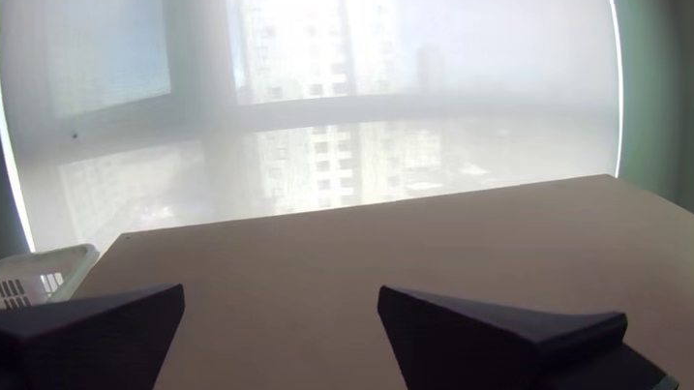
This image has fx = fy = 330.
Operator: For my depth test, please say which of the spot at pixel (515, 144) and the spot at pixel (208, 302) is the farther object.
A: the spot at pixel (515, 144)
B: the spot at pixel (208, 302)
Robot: A
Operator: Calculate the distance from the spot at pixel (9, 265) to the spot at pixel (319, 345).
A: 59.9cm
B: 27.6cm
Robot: A
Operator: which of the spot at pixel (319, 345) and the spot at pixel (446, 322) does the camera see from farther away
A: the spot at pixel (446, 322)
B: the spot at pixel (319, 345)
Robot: B
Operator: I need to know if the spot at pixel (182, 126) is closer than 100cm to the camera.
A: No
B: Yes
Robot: B
